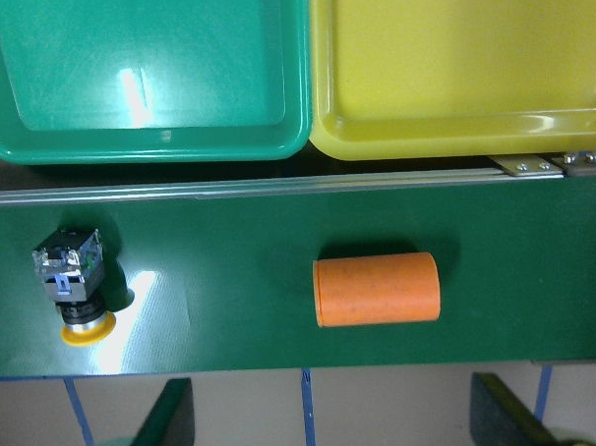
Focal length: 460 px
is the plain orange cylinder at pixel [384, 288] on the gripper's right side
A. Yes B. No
A

